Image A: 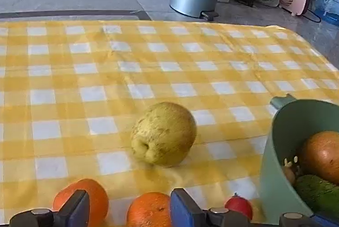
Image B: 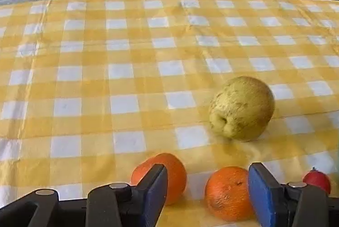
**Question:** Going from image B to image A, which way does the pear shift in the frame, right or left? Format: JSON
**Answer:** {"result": "left"}

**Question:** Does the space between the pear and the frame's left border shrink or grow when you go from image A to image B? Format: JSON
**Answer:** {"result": "grow"}

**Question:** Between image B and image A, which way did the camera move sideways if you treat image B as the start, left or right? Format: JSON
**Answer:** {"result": "right"}

